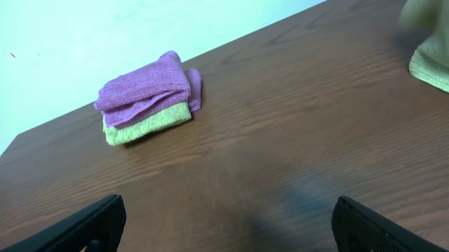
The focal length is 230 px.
### Does reaching the purple cloth at (x=144, y=91) mean moving the hand left or right?
Left, judging by the image.

### What's the z-distance of the lime-green microfiber cloth at (x=175, y=115) from the camera (cm)? A rough figure will do.
Roughly 38 cm from the viewpoint.

### Tell me if the lime-green microfiber cloth at (x=175, y=115) is further right than the fingers.
No.

### The purple cloth at (x=144, y=91): still ahead of the fingertips after they advance 20 cm in the direction they face?
Yes.

